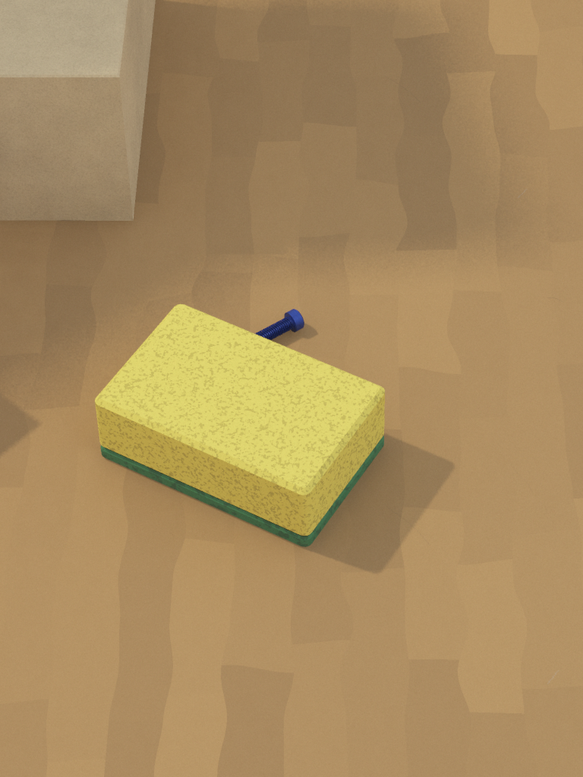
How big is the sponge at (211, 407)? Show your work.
True size: about 10.6 cm
Edges: (122, 368), (361, 475)
Apparent size = sqrt((361 - 122)^2 + (475 - 368)^2) = 262 px
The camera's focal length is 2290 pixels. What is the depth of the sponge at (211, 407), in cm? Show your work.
Depth = focal length * true size / apparent size = 2290 * 10.6 / 262 = 92.6 cm
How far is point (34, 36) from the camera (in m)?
0.988
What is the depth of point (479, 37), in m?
1.116
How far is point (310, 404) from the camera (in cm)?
90.9
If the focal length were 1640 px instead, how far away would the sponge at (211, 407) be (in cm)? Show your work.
Depth = focal length * true size / apparent size = 1640 * 10.6 / 262 = 66.4 cm
